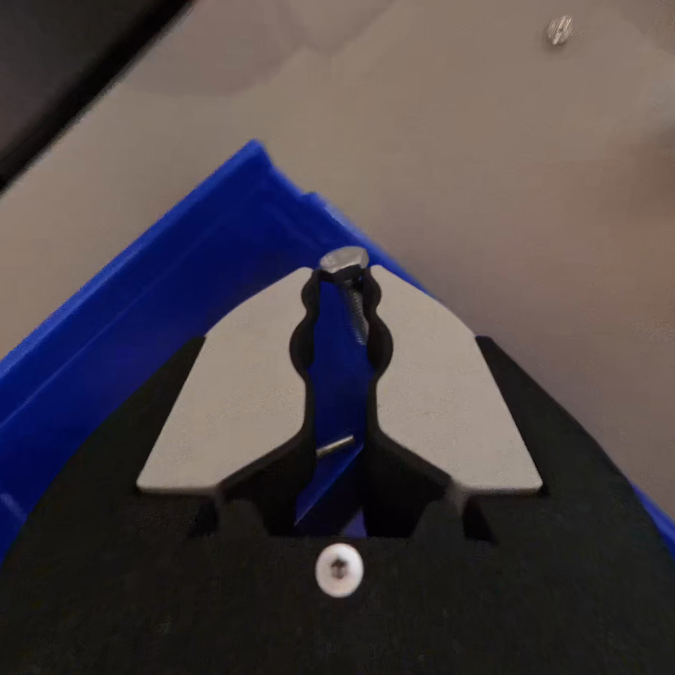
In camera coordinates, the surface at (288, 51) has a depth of 26.5 cm.
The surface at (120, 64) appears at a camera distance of 27.4 cm.
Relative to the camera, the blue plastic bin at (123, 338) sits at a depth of 20.1 cm.
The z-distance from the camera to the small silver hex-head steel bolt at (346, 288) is 13.6 cm.
